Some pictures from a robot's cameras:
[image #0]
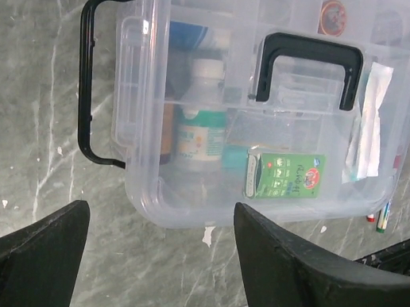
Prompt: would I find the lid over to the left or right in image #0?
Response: right

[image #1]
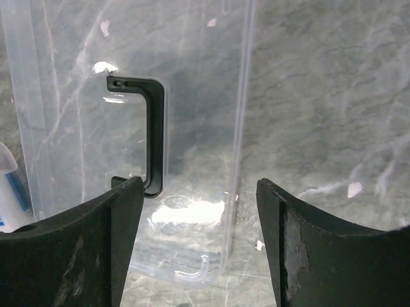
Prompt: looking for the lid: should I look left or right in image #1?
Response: left

